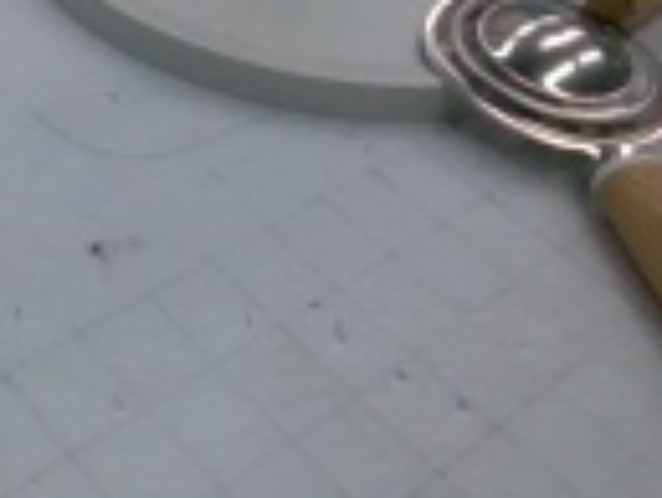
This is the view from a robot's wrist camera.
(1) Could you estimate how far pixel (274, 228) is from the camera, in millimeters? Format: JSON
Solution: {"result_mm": 277}
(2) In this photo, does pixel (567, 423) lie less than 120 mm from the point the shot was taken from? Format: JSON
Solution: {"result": false}
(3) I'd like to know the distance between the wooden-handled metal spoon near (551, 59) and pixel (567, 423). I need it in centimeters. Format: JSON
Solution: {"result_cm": 11.7}
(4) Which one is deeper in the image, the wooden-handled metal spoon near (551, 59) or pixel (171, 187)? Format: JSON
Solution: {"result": "wooden-handled metal spoon near (551, 59)"}
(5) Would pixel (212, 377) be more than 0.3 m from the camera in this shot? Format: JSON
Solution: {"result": false}
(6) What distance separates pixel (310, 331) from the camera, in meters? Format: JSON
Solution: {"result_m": 0.256}
